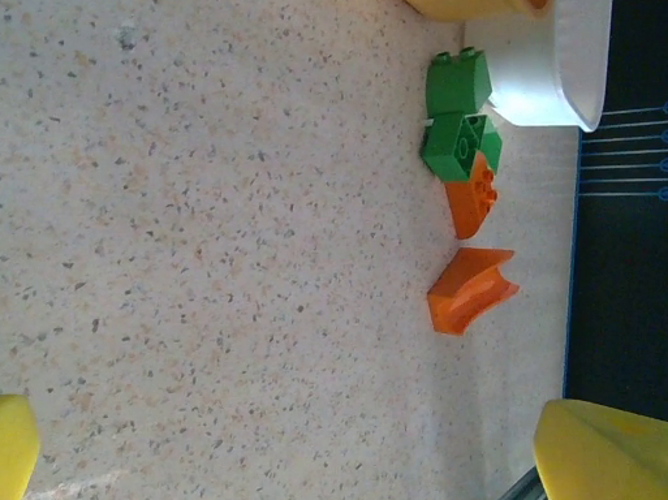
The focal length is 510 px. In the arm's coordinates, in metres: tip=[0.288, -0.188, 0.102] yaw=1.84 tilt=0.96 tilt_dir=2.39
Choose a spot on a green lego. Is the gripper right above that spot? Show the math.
Green lego: pixel (457, 85)
Where the gripper would land: (53, 345)
Error right in the image ≈ 0.240 m
Error up in the image ≈ 0.121 m
Image right, in the arm's axes = (cos(yaw), sin(yaw)) = (cos(1.84), sin(1.84)) = (-0.266, 0.964)
Image up, in the arm's axes = (-sin(yaw), cos(yaw)) = (-0.964, -0.266)
Move = error right × image right + error up × image up = 0.240 × (-0.266, 0.964) + 0.121 × (-0.964, -0.266) = (-0.180, 0.199) m
New position = tip + move = (0.288, -0.188) + (-0.180, 0.199) = (0.108, 0.011) m
Length of the move = √((-0.180)² + 0.199²) = 0.268 m
Lined up (within 0.02 m)? 0.268 ≥ 0.02, so no
